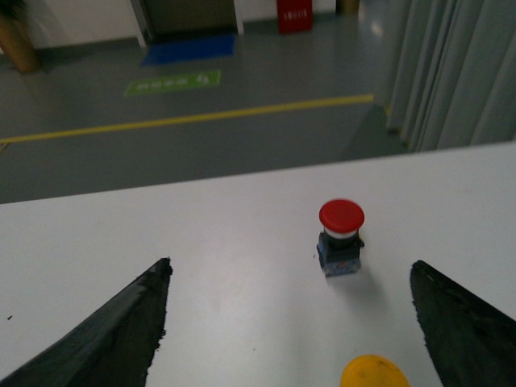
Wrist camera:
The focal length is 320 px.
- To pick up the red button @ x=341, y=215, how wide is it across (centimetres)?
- It measures about 3.8 centimetres.
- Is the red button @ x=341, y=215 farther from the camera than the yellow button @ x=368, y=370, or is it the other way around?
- I think the red button.
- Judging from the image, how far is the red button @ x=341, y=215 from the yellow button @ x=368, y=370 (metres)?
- That's roughly 0.128 metres.
